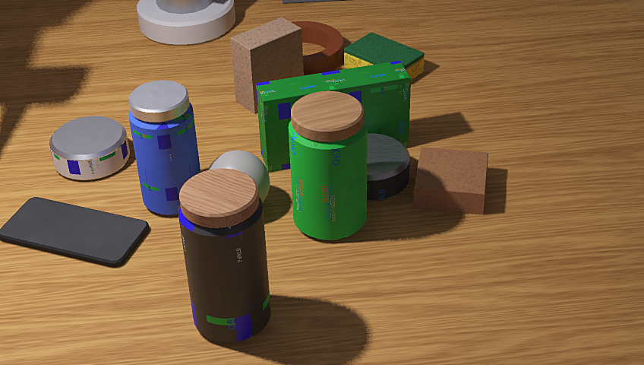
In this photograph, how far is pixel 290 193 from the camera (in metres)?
1.059

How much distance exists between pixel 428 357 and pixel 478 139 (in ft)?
1.131

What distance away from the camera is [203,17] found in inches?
51.67

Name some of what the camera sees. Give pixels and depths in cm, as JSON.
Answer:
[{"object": "can", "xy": [89, 148], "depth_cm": 107.4}, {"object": "jar", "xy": [328, 165], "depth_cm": 93.2}]

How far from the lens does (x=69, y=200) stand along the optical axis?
1.059 metres

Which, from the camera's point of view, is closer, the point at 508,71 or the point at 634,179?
the point at 634,179

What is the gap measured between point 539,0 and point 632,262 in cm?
56.0

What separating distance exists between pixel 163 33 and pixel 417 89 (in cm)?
35.2

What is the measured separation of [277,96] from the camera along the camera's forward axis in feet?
3.411

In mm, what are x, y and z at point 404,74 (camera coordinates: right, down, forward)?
(89, -118, 1069)

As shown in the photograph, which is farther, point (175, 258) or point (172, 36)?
point (172, 36)

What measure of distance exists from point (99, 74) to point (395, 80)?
1.387 feet

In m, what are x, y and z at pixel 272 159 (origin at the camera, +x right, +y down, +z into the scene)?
(-0.055, -0.025, 1.080)

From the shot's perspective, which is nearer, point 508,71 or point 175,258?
point 175,258

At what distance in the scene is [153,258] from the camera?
0.979m

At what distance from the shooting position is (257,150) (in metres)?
1.125

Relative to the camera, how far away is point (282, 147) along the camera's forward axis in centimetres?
107.4

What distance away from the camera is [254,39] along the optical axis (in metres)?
1.149
